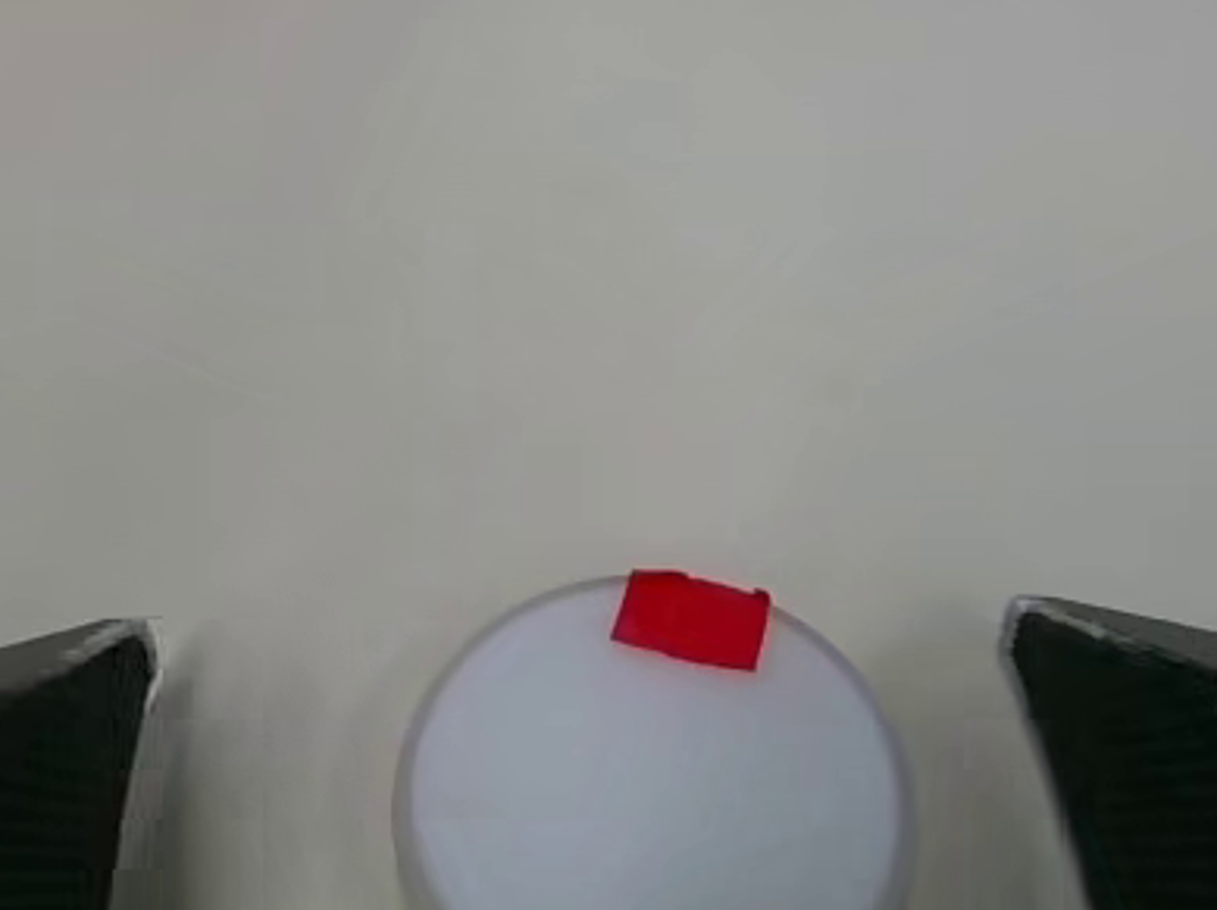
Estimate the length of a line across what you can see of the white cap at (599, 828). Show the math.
Actual size ≈ 3.5 cm
Endpoints: (399, 785), (900, 894)
Size in pixels = sqrt((900 - 399)^2 + (894 - 785)^2) = 513 px
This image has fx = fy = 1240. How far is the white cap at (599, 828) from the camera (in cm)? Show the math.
Distance from the camera = focal length * actual size / size in pixels = 1240 * 3.5 / 513 = 8.5 cm
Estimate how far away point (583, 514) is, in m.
0.116
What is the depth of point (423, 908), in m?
0.086
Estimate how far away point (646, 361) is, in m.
0.130
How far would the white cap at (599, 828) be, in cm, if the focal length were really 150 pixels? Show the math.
Distance from the camera = focal length * actual size / size in pixels = 150 * 3.5 / 513 = 1.0 cm
